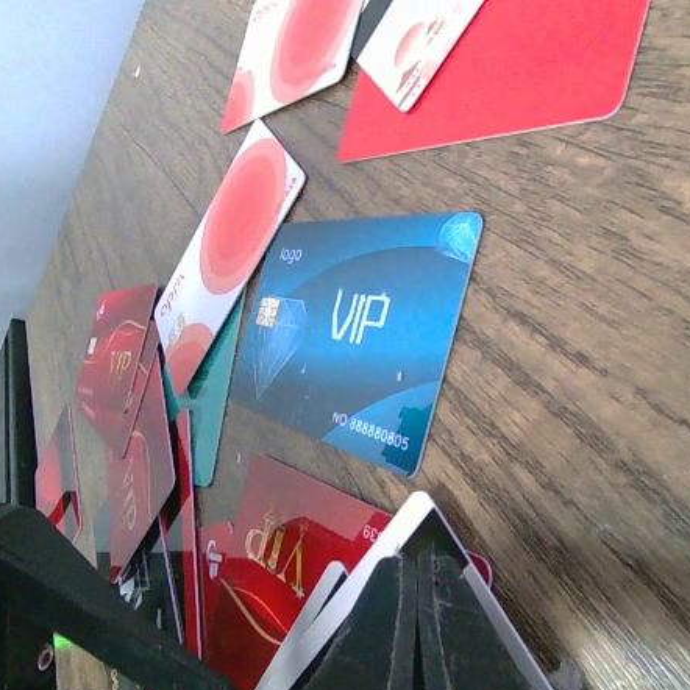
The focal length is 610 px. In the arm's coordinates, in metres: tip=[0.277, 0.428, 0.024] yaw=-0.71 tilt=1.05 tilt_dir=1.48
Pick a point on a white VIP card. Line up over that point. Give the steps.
White VIP card: pixel (255, 199)
Spot straight below the gripper: (416, 594)
Gap right in the picture ≈ -0.081 m
Gap up in the picture ≈ 0.119 m
Picture right, in the arm's axes = (cos(yaw), sin(yaw)) = (cos(-0.71), sin(-0.71)) = (0.758, -0.652)
Picture up, in the arm's axes = (-sin(yaw), cos(yaw)) = (0.652, 0.758)
Move = gap right × picture right + gap up × picture up = -0.081 × (0.758, -0.652) + 0.119 × (0.652, 0.758) = (0.016, 0.143) m
Target = tip + move = (0.277, 0.428) + (0.016, 0.143) = (0.293, 0.571) m
Length of the move = √(0.016² + 0.143²) = 0.144 m
Lined up already (within 0.02 m)? 0.144 ≥ 0.02, so no
